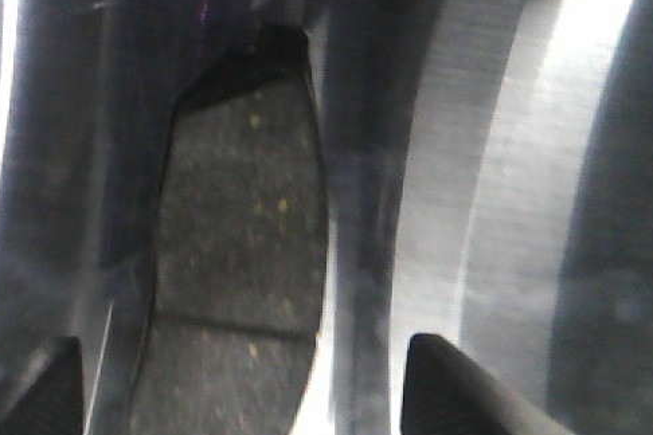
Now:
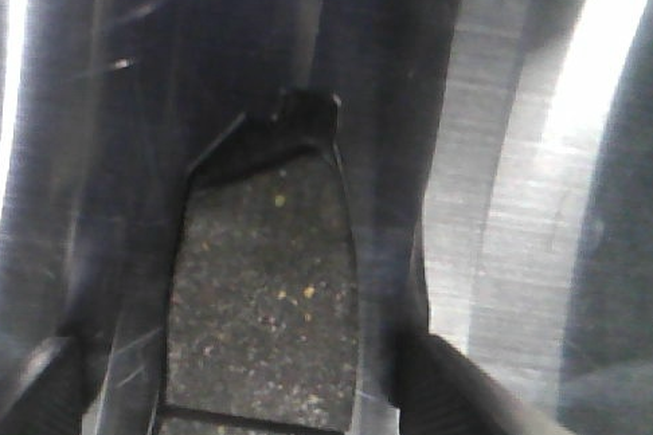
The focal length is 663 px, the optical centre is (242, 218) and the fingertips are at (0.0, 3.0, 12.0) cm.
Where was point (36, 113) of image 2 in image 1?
[36, 45]
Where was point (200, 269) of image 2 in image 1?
[185, 185]
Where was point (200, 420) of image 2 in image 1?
[187, 327]
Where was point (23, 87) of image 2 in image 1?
[22, 21]
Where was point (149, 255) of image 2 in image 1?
[141, 178]
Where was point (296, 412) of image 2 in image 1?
[272, 318]
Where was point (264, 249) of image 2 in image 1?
[241, 166]
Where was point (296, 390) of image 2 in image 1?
[271, 296]
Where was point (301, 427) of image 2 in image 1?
[277, 332]
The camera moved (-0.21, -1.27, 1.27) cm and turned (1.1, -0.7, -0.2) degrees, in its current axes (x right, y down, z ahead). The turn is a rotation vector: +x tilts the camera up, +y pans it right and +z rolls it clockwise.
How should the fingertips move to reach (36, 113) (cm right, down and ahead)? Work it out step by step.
Same point in image 1: (36, 45)
Lens distortion: small
Without the rotation = (36, 45) rotated by (-1.1, 0.7, 0.2) degrees = (46, 58)
Shift in y = 58 - 113 = -55 px
Pixels from centre = 58 - 218 = -160 px
Depth = (focal length · move down - pixels from centre · move ahead) / shift = (663 · (-1.27) - (-160) · 1.27) / (-55) = (-842.01 - (-203.2)) / (-55) = -638.81 / (-55) = 11.6 cm
Right of the camera = (x - centre x) · depth / focal length = (36 - 242) · 11.6 / 663 = -3.6 cm
Down from the camera = (y - centre y) · depth / focal length = (113 - 218) · 11.6 / 663 = -1.8 cm
From the fingertips = (right, down, depth) - fingertips = (-3.6, -1.8, 11.6) - (0.0, 3.0, 12.0) = (-3.6, -4.8, -0.4) cm
Would closing now pinch that exact spot? no
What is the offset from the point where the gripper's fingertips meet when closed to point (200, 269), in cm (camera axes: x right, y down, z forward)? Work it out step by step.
Same point in image 1: (185, 185)
Lens distortion: small
Without the rotation = (185, 185) rotated by (-1.1, 0.7, 0.2) degrees = (193, 198)
Shift in y = 198 - 269 = -71 px
Pixels from centre = 198 - 218 = -20 px
Depth = (focal length · move down - pixels from centre · move ahead) / shift = (663 · (-1.27) - (-20) · 1.27) / (-71) = (-842.01 - (-25.4)) / (-71) = -816.61 / (-71) = 11.5 cm
Right of the camera = (x - centre x) · depth / focal length = (200 - 242) · 11.5 / 663 = -0.7 cm
Down from the camera = (y - centre y) · depth / focal length = (269 - 218) · 11.5 / 663 = 0.9 cm
From the fingertips = (right, down, depth) - fingertips = (-0.7, 0.9, 11.5) - (0.0, 3.0, 12.0) = (-0.7, -2.1, -0.5) cm
Would closing now pinch that exact spot? no
